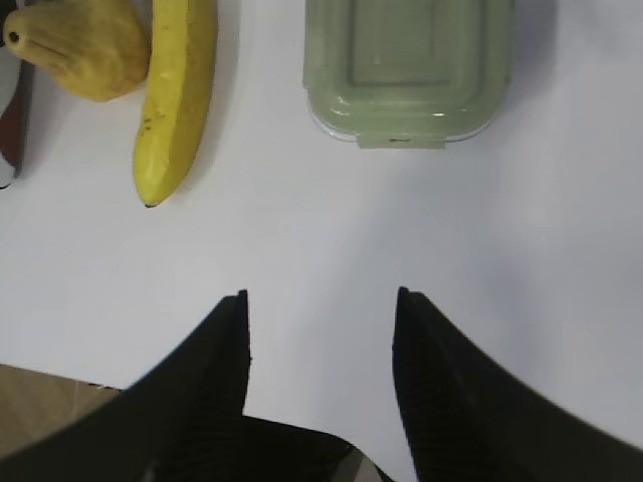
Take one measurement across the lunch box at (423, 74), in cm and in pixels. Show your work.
Real size ≈ 10.4 cm
Edges: (303, 74), (510, 74)
Size in pixels = 510 - 303 = 207 px
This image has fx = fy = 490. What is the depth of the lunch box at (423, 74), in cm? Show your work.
Depth = focal length * real size / size in pixels = 490 * 10.4 / 207 = 24.6 cm
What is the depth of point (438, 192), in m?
0.299
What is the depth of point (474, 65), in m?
0.238
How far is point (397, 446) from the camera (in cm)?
30.2
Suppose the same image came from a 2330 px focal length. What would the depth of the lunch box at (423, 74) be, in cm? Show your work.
Depth = focal length * real size / size in pixels = 2330 * 10.4 / 207 = 117.1 cm
